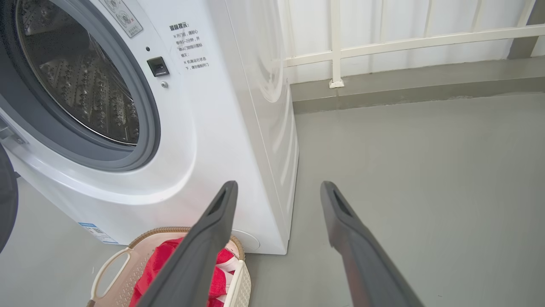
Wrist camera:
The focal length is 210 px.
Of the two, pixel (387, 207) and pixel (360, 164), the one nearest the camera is pixel (387, 207).
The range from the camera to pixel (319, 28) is 97.7 cm.
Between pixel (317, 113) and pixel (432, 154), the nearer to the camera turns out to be pixel (432, 154).
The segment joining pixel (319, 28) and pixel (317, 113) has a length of 39.3 cm.
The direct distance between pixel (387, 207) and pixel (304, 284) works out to 29.4 cm.
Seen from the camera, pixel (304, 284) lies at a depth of 45.1 cm.
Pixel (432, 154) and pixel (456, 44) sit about 72.4 cm from each other.
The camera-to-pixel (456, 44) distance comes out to 98.2 cm.
